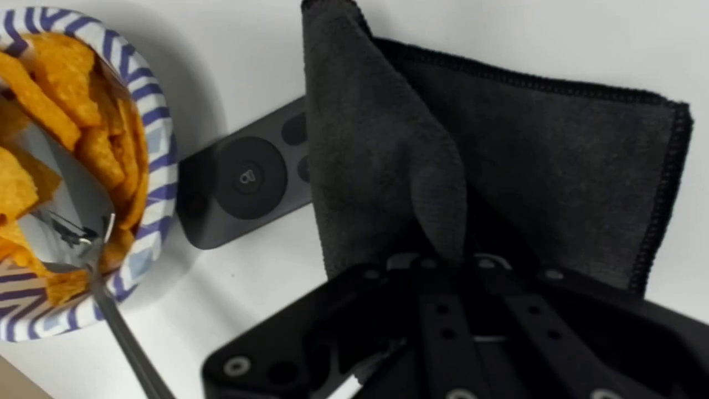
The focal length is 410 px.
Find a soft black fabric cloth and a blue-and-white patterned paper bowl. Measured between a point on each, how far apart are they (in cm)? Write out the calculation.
Soft black fabric cloth: pixel (525, 159), depth ≈ 17.4 cm
Blue-and-white patterned paper bowl: pixel (30, 322), depth ≈ 17.4 cm
Offset in the image plane ≈ 22.2 cm
Depth offset = 17.4 − 17.4 = 0.0 cm
Distance = √(offset in the image plane² + depth offset²) = √(22.2² + 0.0²) = 22.2 cm
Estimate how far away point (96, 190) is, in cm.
18.3
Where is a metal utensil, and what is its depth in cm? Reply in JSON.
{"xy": [67, 228], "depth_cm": 18.3}
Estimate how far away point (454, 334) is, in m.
0.089
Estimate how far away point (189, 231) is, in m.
0.198
